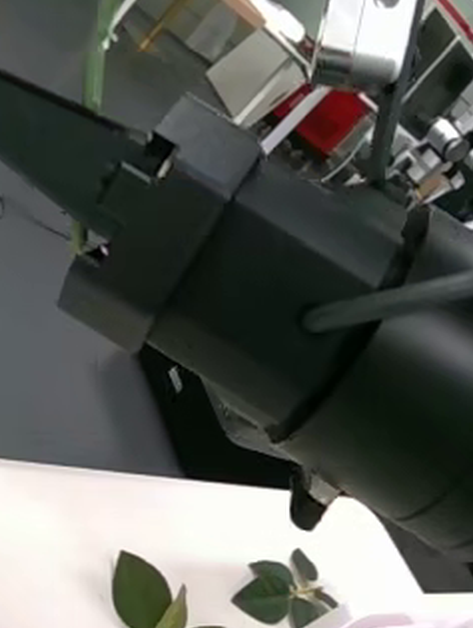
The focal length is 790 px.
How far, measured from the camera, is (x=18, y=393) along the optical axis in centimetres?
199.1

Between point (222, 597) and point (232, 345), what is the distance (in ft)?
1.818

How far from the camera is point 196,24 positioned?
656.6 cm

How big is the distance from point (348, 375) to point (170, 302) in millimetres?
48

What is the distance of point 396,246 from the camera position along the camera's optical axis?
7.91 inches

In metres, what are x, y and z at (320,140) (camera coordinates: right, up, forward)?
(0.723, 1.517, 6.870)

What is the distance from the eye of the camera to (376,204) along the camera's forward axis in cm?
21.0

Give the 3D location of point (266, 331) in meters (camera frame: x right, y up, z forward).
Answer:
(0.007, -0.004, 0.197)

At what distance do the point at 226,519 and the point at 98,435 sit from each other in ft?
4.519

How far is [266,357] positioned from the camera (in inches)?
7.85

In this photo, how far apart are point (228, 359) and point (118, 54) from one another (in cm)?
540.8

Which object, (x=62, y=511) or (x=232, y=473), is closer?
(x=62, y=511)

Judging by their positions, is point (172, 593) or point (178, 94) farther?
point (178, 94)

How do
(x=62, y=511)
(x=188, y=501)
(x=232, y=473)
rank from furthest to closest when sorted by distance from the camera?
(x=232, y=473) > (x=188, y=501) > (x=62, y=511)

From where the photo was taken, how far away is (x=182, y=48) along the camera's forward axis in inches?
261.54

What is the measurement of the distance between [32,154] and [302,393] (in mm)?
91

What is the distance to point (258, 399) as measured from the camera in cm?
20.9

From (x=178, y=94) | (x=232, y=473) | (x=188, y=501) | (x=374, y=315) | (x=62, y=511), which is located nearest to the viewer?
(x=374, y=315)

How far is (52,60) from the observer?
4.138m

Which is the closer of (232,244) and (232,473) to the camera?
(232,244)

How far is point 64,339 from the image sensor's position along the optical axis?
7.625 feet

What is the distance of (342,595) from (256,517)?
0.128 meters

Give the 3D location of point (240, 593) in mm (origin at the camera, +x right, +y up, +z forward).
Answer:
(3, -255, 716)
